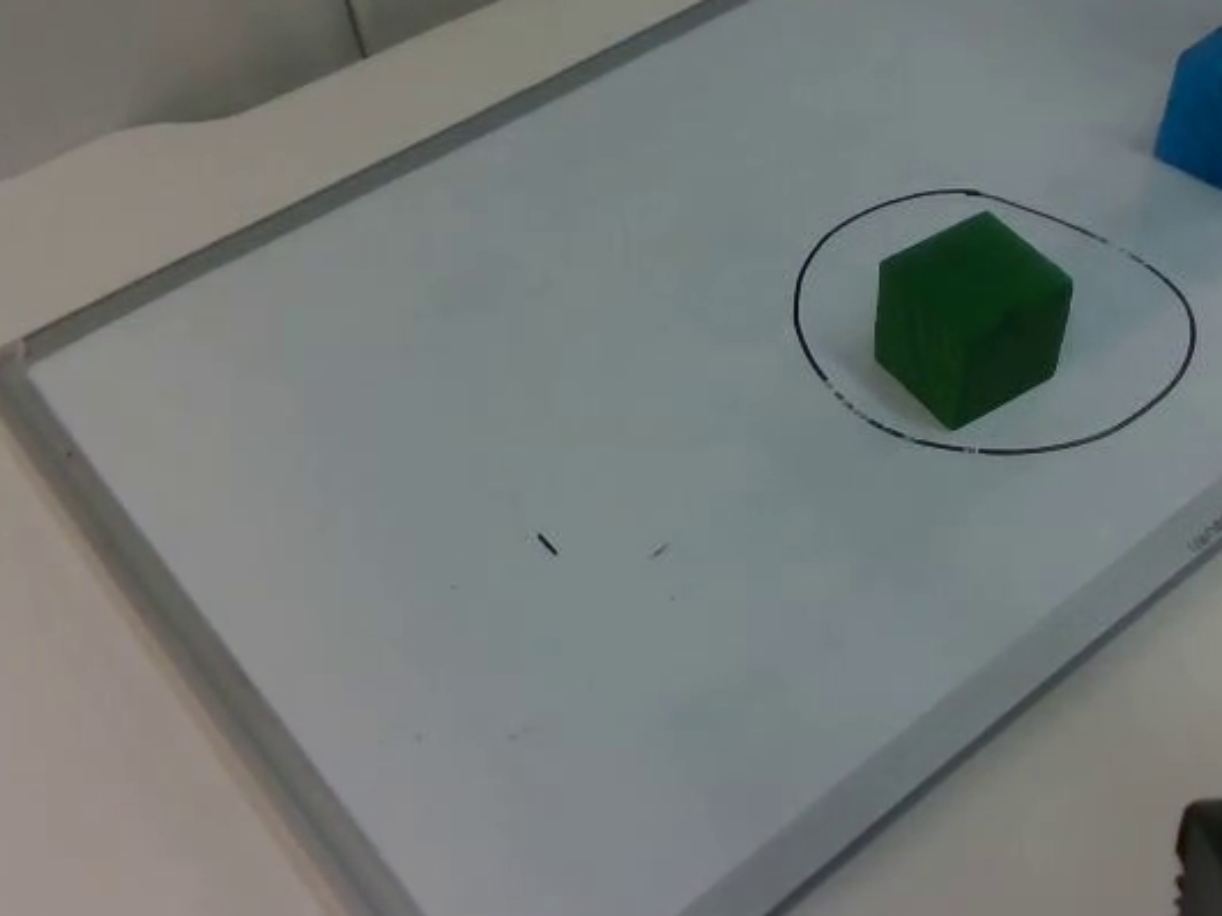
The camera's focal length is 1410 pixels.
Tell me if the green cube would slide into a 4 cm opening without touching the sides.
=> No
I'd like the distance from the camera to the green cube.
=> 49.0 cm
